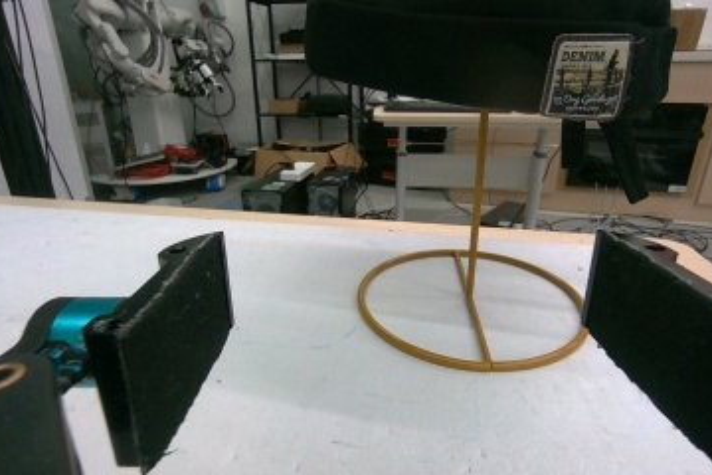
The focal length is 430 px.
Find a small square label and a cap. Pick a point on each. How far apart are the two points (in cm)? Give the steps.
Small square label: at (586, 76), depth ≈ 17.0 cm
Cap: at (487, 38), depth ≈ 17.6 cm
Offset across the image ≈ 4.2 cm
Depth offset = 17.6 - 17.0 = 0.6 cm
Straight-line distance = √(offset across the image² + depth offset²) = √(4.2² + 0.6²) = 4.2 cm
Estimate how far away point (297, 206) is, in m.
1.754
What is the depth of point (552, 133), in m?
2.307
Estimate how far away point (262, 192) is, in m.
1.637
